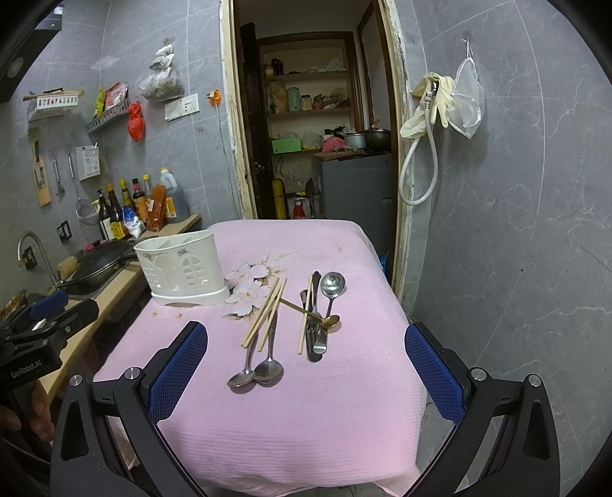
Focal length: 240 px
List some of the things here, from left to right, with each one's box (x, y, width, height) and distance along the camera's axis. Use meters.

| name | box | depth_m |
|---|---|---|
| glass sauce bottle | [107, 184, 21, 55] | 0.796 |
| red plastic bag | [127, 101, 18, 41] | 0.725 |
| glass sauce bottle | [132, 178, 16, 46] | 0.897 |
| white plastic utensil holder | [135, 230, 95, 75] | 0.388 |
| metal spoon | [227, 332, 31, 56] | 0.257 |
| metal spoon | [254, 310, 30, 75] | 0.270 |
| gold spoon | [280, 298, 60, 32] | 0.333 |
| metal spoon | [300, 290, 22, 72] | 0.298 |
| gray washing machine | [312, 153, 85, 103] | 1.326 |
| metal spoon | [313, 272, 32, 82] | 0.399 |
| silver ladle | [321, 272, 25, 45] | 0.398 |
| red plastic bag | [322, 136, 24, 16] | 1.827 |
| white rubber glove | [400, 72, 55, 66] | 0.536 |

